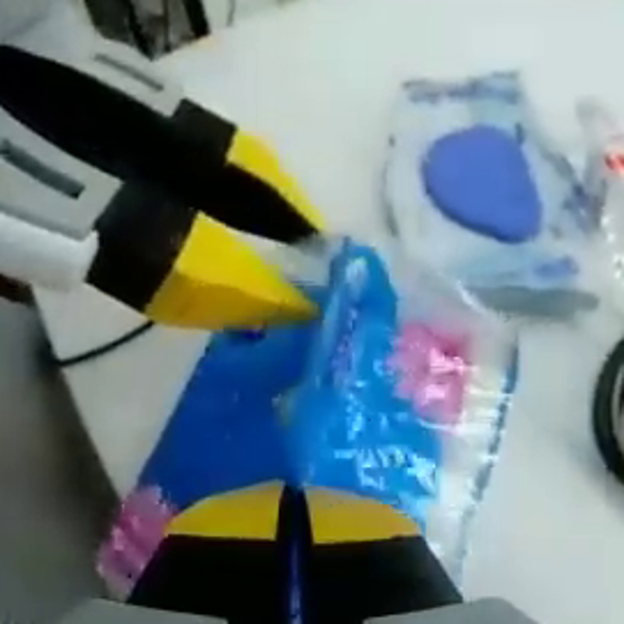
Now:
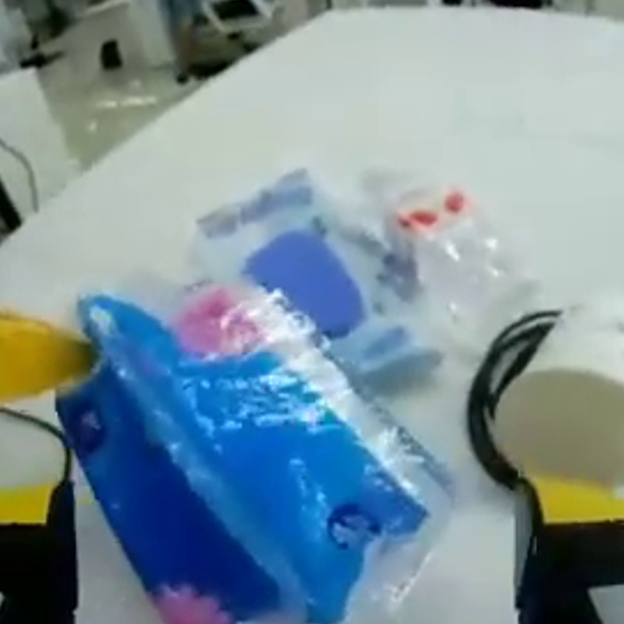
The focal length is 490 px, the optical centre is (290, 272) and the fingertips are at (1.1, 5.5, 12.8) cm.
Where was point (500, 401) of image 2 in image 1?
out of view
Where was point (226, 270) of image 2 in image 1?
[420, 137]
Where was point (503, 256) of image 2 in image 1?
out of view
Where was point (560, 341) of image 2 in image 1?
out of view
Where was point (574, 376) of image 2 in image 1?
out of view
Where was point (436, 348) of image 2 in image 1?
[596, 293]
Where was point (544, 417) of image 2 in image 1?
out of view
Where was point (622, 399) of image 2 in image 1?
out of view
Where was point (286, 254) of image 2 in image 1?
[480, 144]
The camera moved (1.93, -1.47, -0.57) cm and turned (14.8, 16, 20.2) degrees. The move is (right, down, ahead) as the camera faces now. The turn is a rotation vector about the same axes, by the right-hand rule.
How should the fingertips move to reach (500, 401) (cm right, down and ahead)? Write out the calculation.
Same point in image 1: out of view, so can't triangulate
Depth by eye: about 18.3 cm
Right of the camera: about 8.6 cm
Down from the camera: about 5.3 cm
Offset = (right, down, depth) - fingertips = (8.6, 5.3, 18.3) - (1.1, 5.5, 12.8) = (7.5, -0.2, 5.5) cm
Between the fingers? no
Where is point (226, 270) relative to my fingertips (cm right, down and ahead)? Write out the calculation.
Same point in image 1: (420, 137)
Lens distortion: too large to triangulate
Depth by eye: about 35.3 cm
Right of the camera = (x - centre x) * depth / focal length = (226 - 290) * 35.3 / 490 = -4.6 cm
Down from the camera = (y - centre y) * depth / focal length = (270 - 272) * 35.3 / 490 = -0.1 cm
Offset = (right, down, depth) - fingertips = (-4.6, -0.1, 35.3) - (1.1, 5.5, 12.8) = (-5.7, -5.6, 22.5) cm
Between the fingers? no
